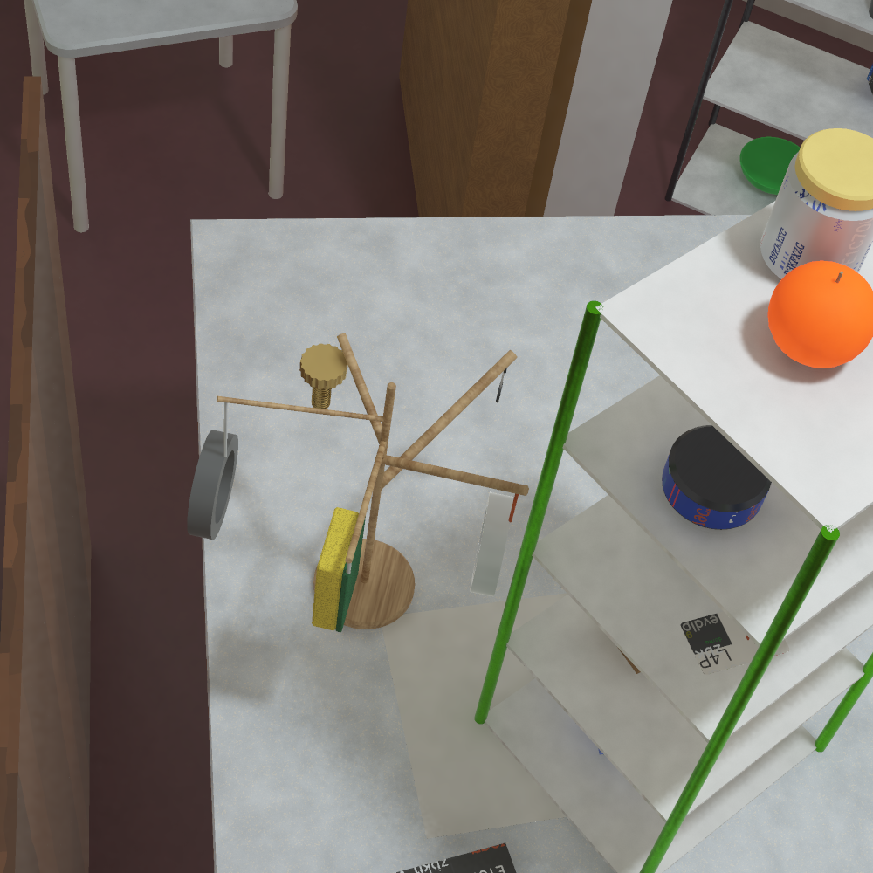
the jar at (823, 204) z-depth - 1.3 metres.
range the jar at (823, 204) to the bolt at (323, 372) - 0.6 metres.
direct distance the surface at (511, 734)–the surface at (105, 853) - 1.0 metres.
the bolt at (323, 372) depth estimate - 1.7 metres.
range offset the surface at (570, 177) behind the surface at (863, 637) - 1.0 metres.
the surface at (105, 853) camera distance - 2.5 metres.
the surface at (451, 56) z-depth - 2.9 metres.
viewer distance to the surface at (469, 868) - 1.7 metres.
